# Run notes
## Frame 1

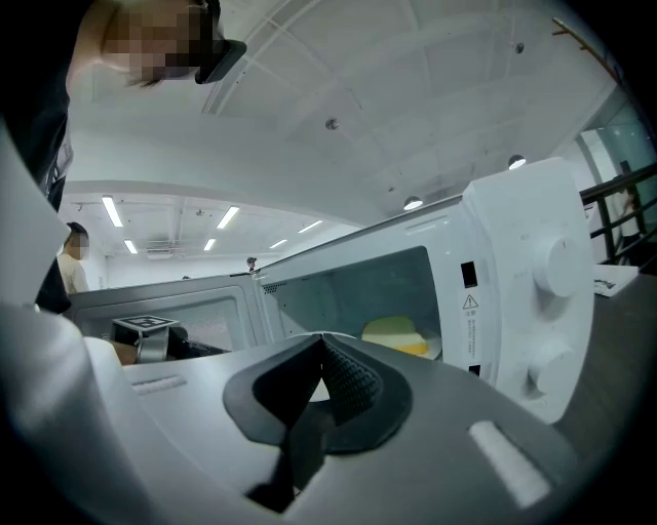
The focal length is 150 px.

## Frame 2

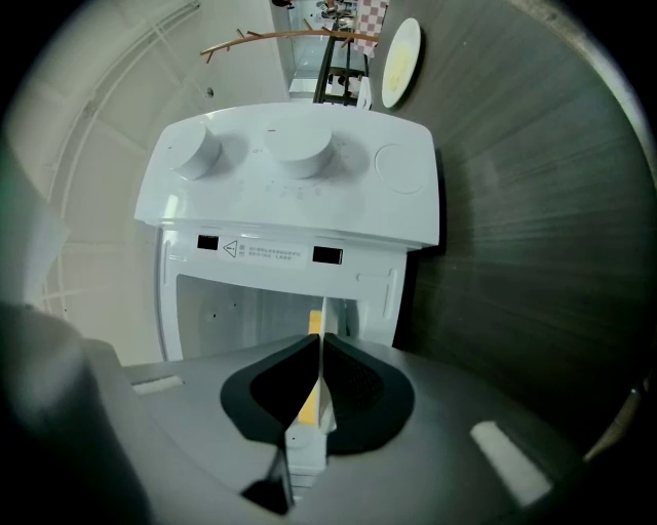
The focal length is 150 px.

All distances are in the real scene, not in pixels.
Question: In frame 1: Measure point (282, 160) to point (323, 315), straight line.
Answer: 2.687 m

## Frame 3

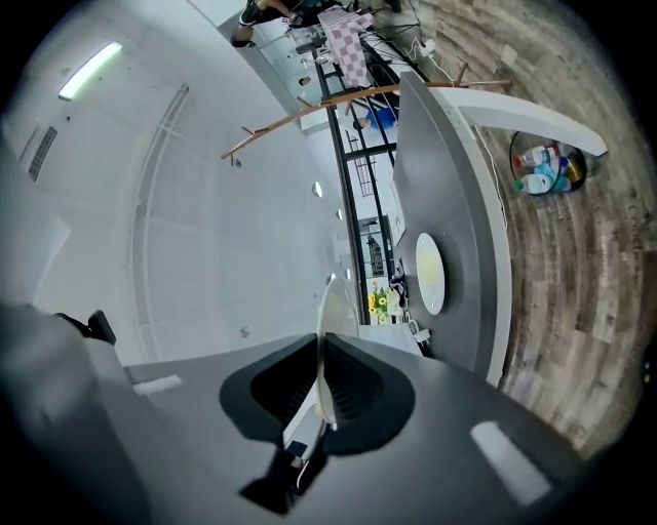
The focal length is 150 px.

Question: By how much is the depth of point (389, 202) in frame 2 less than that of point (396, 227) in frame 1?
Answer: 0.055 m

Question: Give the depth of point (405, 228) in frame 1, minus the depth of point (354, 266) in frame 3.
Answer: -0.919 m

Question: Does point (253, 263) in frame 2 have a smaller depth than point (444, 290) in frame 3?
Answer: yes

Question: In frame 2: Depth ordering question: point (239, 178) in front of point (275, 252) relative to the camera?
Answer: yes

